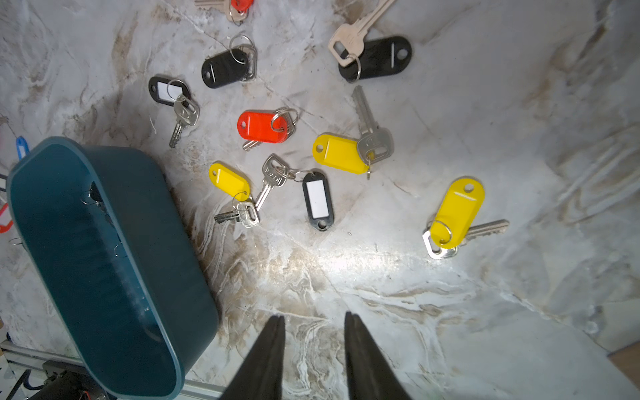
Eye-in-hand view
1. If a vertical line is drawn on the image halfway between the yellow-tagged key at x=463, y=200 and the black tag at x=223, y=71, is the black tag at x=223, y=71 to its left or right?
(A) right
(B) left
(B) left
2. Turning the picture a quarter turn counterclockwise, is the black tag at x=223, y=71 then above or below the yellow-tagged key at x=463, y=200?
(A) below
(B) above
(A) below
